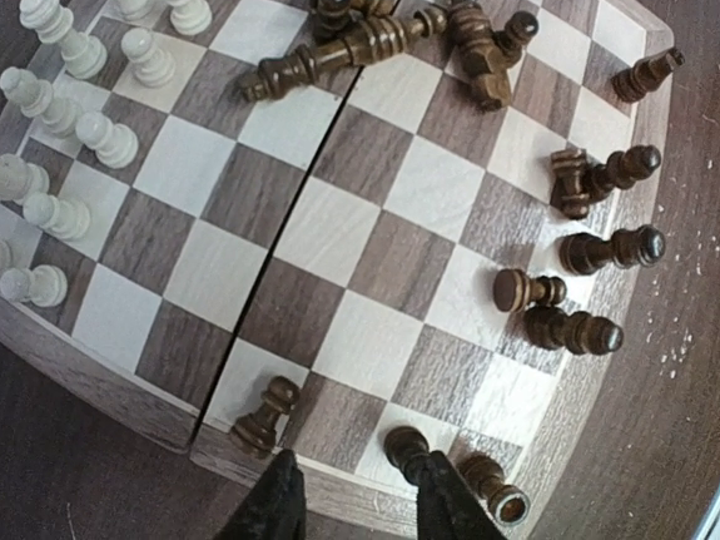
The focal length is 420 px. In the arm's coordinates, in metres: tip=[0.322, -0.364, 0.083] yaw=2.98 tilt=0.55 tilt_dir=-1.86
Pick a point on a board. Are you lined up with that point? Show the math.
Board: at (318, 236)
Where the gripper would land: (351, 419)
Error right in the image ≈ -0.011 m
Error up in the image ≈ 0.064 m
Image right, in the arm's axes = (cos(yaw), sin(yaw)) = (cos(2.98), sin(2.98)) = (-0.987, 0.161)
Image up, in the arm's axes = (-sin(yaw), cos(yaw)) = (-0.161, -0.987)
Move = error right × image right + error up × image up = -0.011 × (-0.987, 0.161) + 0.064 × (-0.161, -0.987) = (0.001, -0.065) m
Goal = tip + move = (0.322, -0.364) + (0.001, -0.065) = (0.323, -0.429) m
Distance to move = √(0.001² + (-0.065)²) = 0.065 m
Lined up (within 0.02 m)? 0.065 ≥ 0.02, so no
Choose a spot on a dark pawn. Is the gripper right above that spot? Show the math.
Dark pawn: at (252, 432)
Where the gripper would land: (351, 419)
Error right in the image ≈ -0.033 m
Error up in the image ≈ -0.003 m
Image right, in the arm's axes = (cos(yaw), sin(yaw)) = (cos(2.98), sin(2.98)) = (-0.987, 0.161)
Image up, in the arm's axes = (-sin(yaw), cos(yaw)) = (-0.161, -0.987)
Move = error right × image right + error up × image up = -0.033 × (-0.987, 0.161) + (-0.003) × (-0.161, -0.987) = (0.033, -0.002) m
Goal = tip + move = (0.322, -0.364) + (0.033, -0.002) = (0.355, -0.366) m
Distance to move = √(0.033² + (-0.002)²) = 0.033 m
Lined up (within 0.02 m)? 0.033 ≥ 0.02, so no
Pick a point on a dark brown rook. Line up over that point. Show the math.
Dark brown rook: at (641, 79)
Where the gripper would land: (351, 419)
Error right in the image ≈ 0.125 m
Error up in the image ≈ 0.135 m
Image right, in the arm's axes = (cos(yaw), sin(yaw)) = (cos(2.98), sin(2.98)) = (-0.987, 0.161)
Image up, in the arm's axes = (-sin(yaw), cos(yaw)) = (-0.161, -0.987)
Move = error right × image right + error up × image up = 0.125 × (-0.987, 0.161) + 0.135 × (-0.161, -0.987) = (-0.145, -0.113) m
Goal = tip + move = (0.322, -0.364) + (-0.145, -0.113) = (0.177, -0.477) m
Distance to move = √((-0.145)² + (-0.113)²) = 0.184 m
Lined up before moving (within 0.02 m)? 0.184 ≥ 0.02, so no
